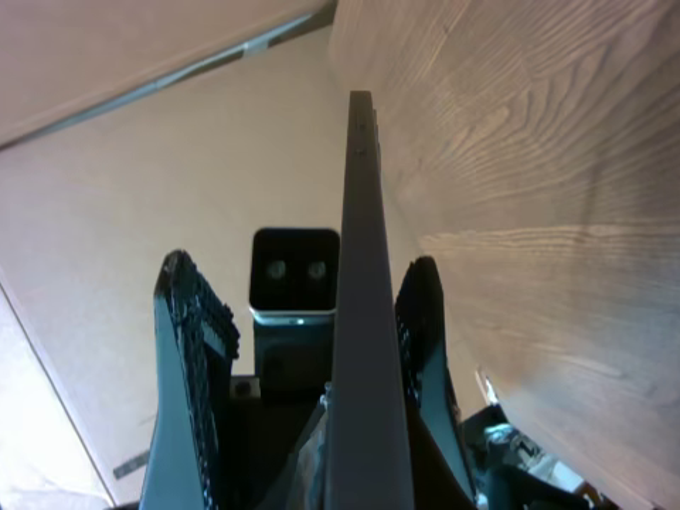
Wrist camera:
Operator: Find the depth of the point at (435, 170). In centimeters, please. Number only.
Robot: 62.7
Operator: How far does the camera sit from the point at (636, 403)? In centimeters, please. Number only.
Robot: 42.4
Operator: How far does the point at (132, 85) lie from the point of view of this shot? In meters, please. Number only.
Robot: 0.825
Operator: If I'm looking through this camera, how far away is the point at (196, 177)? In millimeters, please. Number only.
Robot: 877
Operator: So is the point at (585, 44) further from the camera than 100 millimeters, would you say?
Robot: Yes.
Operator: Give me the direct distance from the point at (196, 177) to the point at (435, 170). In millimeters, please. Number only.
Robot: 469
